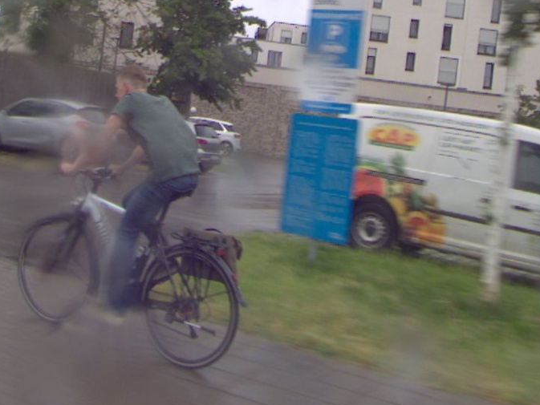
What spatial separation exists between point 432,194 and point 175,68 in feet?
50.5

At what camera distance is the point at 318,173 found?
811cm

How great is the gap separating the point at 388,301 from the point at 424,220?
111 inches

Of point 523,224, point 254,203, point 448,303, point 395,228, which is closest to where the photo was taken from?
point 448,303

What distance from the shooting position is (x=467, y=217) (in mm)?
9274

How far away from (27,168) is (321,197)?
31.9 ft

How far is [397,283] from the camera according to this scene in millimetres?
7785

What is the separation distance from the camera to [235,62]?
26032 mm

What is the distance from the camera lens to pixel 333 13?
3096 inches

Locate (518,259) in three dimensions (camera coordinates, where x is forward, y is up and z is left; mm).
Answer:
(9048, -573, -2679)

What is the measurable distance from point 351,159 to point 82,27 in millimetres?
19603

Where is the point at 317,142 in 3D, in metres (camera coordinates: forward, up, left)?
(8.10, 0.60, -0.46)

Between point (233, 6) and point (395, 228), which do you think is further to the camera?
point (233, 6)

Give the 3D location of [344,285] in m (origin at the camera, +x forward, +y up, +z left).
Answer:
(7.54, -0.73, -0.67)

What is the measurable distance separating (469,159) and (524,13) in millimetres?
2852

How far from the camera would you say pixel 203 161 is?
4.53m

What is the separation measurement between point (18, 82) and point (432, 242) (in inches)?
623

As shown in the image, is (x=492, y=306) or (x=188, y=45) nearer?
(x=492, y=306)

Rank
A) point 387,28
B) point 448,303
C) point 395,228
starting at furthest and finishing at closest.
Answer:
point 387,28, point 395,228, point 448,303

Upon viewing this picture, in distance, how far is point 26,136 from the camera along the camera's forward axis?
19.4m

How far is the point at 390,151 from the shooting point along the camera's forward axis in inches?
385

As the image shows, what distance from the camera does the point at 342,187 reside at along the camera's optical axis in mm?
7968
